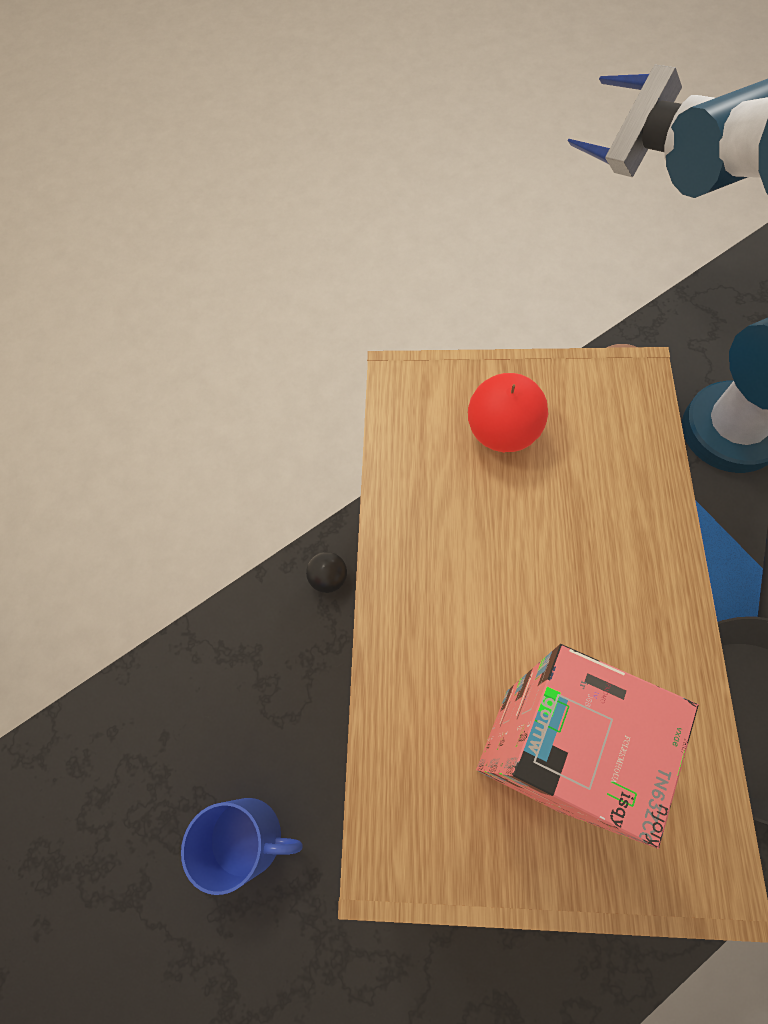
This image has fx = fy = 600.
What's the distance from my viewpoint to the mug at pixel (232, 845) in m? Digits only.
0.736
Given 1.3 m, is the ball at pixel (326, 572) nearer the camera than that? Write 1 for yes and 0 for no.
1
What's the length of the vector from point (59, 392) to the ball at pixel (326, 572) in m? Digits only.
1.690
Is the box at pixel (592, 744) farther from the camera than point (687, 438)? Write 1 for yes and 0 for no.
0
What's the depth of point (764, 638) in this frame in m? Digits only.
0.776
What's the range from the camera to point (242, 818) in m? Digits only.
0.747
